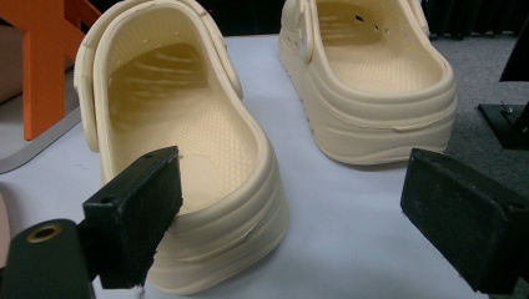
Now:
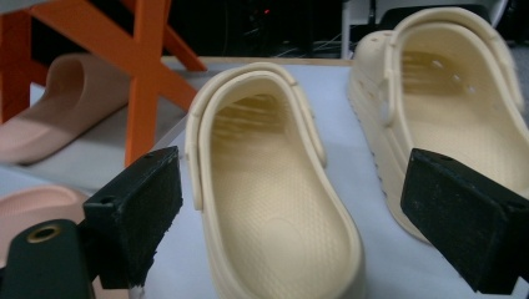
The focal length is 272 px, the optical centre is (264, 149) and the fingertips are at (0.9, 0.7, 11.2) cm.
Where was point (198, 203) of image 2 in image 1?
[93, 140]
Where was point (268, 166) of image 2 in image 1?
[188, 113]
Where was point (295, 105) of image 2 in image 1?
[204, 35]
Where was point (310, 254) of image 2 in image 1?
[223, 180]
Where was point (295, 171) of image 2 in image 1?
[214, 111]
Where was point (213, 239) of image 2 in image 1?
[106, 176]
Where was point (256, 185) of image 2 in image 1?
[173, 130]
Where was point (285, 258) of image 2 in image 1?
[196, 188]
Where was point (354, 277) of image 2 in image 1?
[259, 177]
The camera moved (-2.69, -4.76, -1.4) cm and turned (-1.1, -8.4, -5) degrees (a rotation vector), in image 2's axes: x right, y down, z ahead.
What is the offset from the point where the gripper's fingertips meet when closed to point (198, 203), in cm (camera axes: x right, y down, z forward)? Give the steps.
Match in image 1: (93, 140)
Lens distortion: small
With the camera's turn undone = (93, 140) rotated by (1.1, 8.4, 5) degrees = (146, 124)
Shift in y = 124 - 203 = -79 px
Pixels from centre = 124 - 149 = -25 px
Depth = (focal length × move down - pixels from centre × move ahead) / shift = (272 × (-4.76) - (-25) × (-1.4)) / (-79) = (-1294.72 - 35) / (-79) = -1329.72 / (-79) = 16.8 cm
Right of the camera = (x - centre x) × depth / focal length = (198 - 264) × 16.8 / 272 = -4.1 cm
Down from the camera = (y - centre y) × depth / focal length = (203 - 149) × 16.8 / 272 = 3.3 cm
From the fingertips = (right, down, depth) - fingertips = (-4.1, 3.3, 16.8) - (0.9, 0.7, 11.2) = (-5.0, 2.6, 5.6) cm
Would closing now pinch that exact spot? no
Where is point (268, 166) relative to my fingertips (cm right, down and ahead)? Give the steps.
Match in image 1: (188, 113)
Lens distortion: small
With the camera's turn undone = (188, 113) rotated by (1.1, 8.4, 5) degrees = (233, 104)
Shift in y = 104 - 166 = -62 px
Pixels from centre = 104 - 149 = -45 px
Depth = (focal length × move down - pixels from centre × move ahead) / shift = (272 × (-4.76) - (-45) × (-1.4)) / (-62) = (-1294.72 - 63) / (-62) = -1357.72 / (-62) = 21.9 cm
Right of the camera = (x - centre x) × depth / focal length = (268 - 264) × 21.9 / 272 = 0.3 cm
Down from the camera = (y - centre y) × depth / focal length = (166 - 149) × 21.9 / 272 = 1.4 cm
From the fingertips = (right, down, depth) - fingertips = (0.3, 1.4, 21.9) - (0.9, 0.7, 11.2) = (-0.6, 0.7, 10.7) cm
Would closing now pinch that exact spot? no
